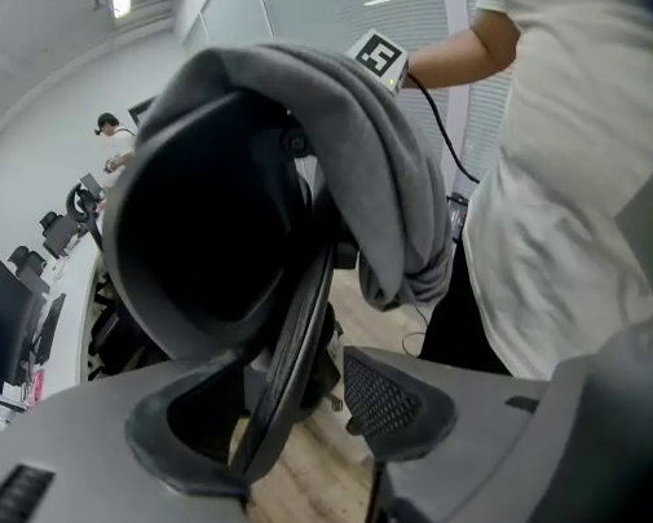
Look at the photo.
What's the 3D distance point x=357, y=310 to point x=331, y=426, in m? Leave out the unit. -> 0.734
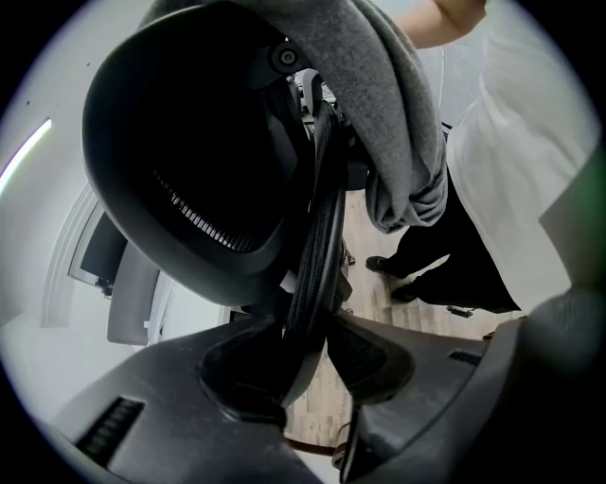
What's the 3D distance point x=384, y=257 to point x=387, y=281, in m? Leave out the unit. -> 0.191
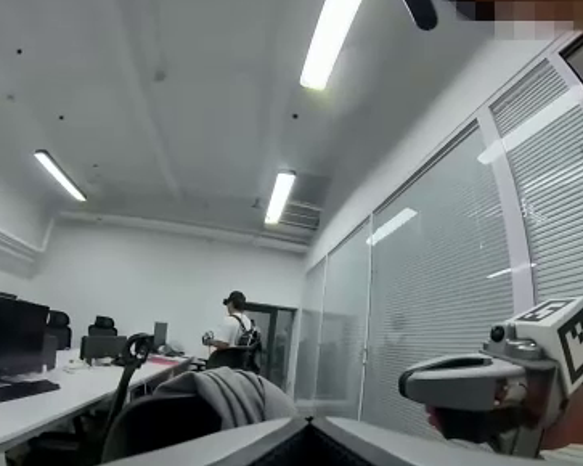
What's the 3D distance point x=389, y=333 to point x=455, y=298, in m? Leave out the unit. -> 0.666
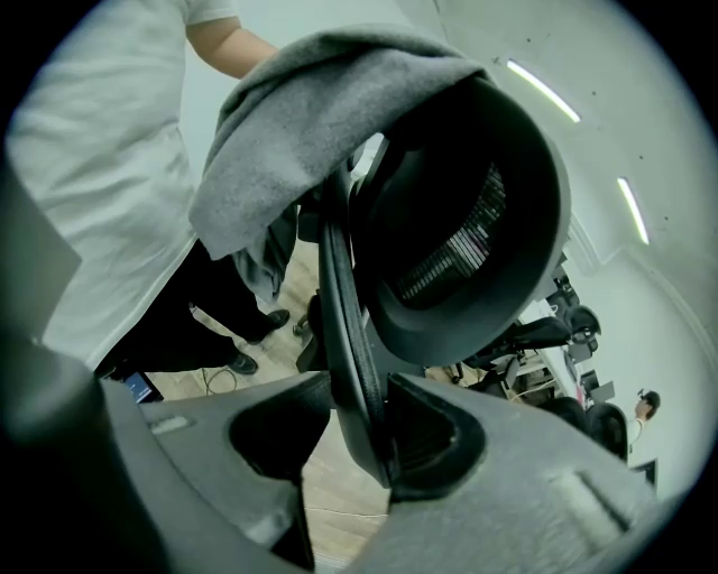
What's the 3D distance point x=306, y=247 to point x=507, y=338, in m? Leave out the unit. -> 1.790
